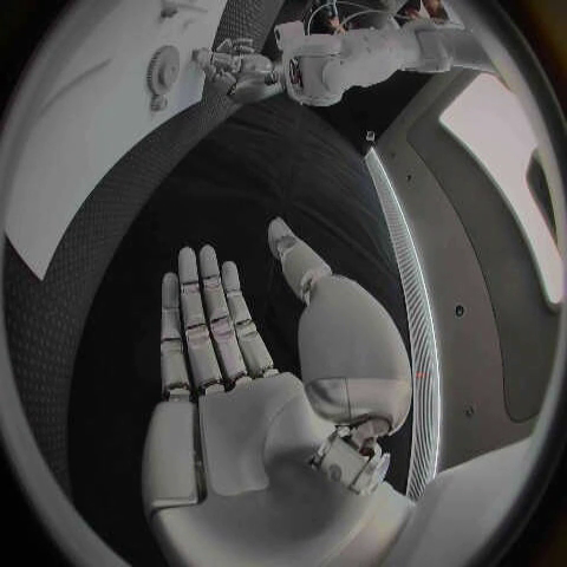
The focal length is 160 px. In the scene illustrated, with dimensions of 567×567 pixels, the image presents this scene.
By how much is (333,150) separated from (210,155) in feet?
3.577

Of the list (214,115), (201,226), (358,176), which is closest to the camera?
(214,115)

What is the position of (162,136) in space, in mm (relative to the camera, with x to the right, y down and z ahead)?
(-204, -205, 188)

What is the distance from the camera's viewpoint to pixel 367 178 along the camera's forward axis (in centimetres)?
136.5

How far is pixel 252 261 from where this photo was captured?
0.608 meters

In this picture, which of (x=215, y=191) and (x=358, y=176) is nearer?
(x=215, y=191)

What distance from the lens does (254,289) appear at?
1.895 feet

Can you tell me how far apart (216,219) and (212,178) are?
18.7 centimetres

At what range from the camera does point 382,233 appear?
1149mm

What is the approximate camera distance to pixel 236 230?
2.027ft

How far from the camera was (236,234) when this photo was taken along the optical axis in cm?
61.3

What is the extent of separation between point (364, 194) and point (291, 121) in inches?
31.66

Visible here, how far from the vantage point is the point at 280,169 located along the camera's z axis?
827 millimetres

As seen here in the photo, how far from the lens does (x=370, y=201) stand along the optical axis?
121.4cm

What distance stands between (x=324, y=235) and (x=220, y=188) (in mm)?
557

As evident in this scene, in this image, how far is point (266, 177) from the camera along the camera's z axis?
0.764 m

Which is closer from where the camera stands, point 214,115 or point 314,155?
point 214,115

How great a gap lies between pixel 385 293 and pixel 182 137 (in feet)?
3.914

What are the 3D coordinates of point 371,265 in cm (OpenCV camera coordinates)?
(60.8, -9.5, 94.7)

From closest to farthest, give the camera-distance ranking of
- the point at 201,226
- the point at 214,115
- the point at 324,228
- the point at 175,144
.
the point at 175,144, the point at 214,115, the point at 201,226, the point at 324,228

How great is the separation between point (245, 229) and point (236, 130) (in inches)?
23.41

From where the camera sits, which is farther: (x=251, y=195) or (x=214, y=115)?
(x=251, y=195)

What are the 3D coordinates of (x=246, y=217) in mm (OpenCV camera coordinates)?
(-140, -224, 654)
